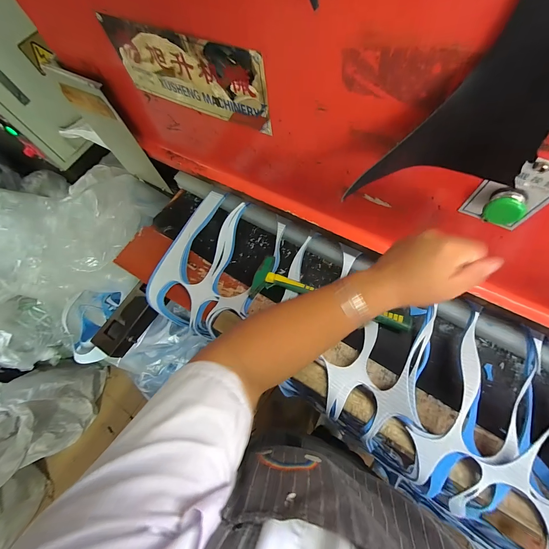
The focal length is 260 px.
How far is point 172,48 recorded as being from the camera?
0.346 meters

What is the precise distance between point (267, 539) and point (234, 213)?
500 mm

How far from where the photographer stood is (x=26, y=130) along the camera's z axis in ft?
2.720

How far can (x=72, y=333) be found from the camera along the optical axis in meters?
0.693

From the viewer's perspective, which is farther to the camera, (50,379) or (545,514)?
(50,379)

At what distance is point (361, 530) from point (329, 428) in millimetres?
1054

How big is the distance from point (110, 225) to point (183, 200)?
0.659 ft

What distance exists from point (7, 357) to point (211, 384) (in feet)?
3.517

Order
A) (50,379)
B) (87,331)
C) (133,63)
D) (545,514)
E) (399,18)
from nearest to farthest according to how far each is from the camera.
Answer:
(399,18), (545,514), (133,63), (87,331), (50,379)

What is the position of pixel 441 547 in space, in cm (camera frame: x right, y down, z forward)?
(13.9, 22.7, 21.7)

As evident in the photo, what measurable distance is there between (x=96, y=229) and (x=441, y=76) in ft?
2.460

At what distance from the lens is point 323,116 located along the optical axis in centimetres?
31.7

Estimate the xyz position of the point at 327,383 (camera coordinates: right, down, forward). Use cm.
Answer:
(8.3, 17.1, 41.0)

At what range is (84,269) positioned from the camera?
0.648m

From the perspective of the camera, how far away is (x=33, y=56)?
0.750 meters

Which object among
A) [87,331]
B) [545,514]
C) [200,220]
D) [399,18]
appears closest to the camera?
[399,18]

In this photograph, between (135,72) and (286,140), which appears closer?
(286,140)

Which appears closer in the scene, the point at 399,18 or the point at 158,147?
the point at 399,18

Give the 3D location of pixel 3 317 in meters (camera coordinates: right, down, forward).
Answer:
(-0.987, 0.157, 0.950)

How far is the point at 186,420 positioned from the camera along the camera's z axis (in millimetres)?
212

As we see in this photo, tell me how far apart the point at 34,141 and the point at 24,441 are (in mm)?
1118

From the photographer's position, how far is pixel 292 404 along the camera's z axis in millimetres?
1246

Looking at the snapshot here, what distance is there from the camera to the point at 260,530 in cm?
17.8
